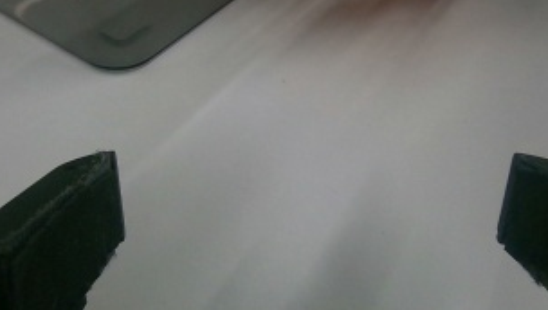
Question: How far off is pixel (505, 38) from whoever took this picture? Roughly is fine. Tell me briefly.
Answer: The z-distance from the camera to pixel (505, 38) is 26 centimetres.

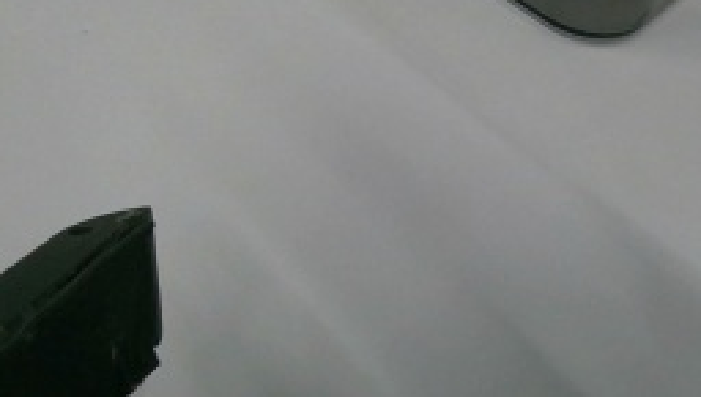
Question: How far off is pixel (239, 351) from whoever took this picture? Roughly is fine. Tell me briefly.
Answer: The z-distance from the camera to pixel (239, 351) is 12 centimetres.

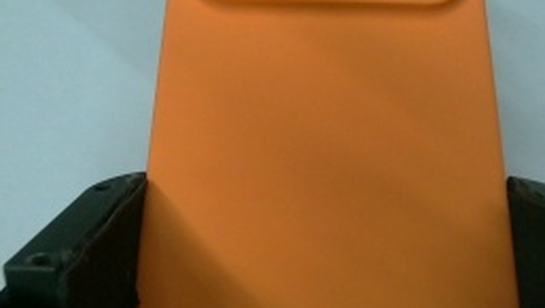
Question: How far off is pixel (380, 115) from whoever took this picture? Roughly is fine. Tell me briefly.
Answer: The z-distance from the camera to pixel (380, 115) is 9 centimetres.

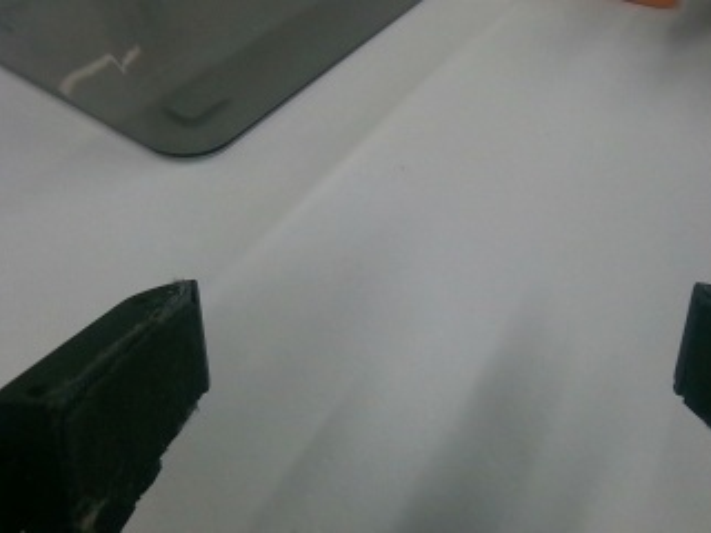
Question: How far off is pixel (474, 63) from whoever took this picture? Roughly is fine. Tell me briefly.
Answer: The z-distance from the camera to pixel (474, 63) is 25 centimetres.

